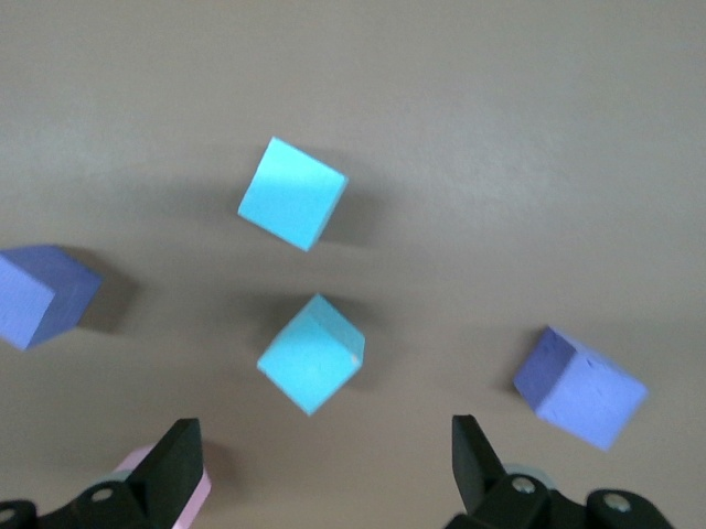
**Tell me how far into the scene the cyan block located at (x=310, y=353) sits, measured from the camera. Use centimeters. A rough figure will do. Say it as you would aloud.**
thirty-three centimetres

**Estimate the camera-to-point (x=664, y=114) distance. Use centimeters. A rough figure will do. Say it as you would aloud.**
thirty-four centimetres

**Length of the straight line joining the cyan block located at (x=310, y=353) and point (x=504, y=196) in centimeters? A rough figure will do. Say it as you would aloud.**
twenty centimetres

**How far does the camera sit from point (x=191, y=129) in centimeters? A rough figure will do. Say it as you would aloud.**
thirty-six centimetres

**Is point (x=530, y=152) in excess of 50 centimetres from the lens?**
no

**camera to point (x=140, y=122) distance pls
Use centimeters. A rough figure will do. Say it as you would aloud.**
thirty-seven centimetres

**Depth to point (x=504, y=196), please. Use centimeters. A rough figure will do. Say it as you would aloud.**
thirty-six centimetres

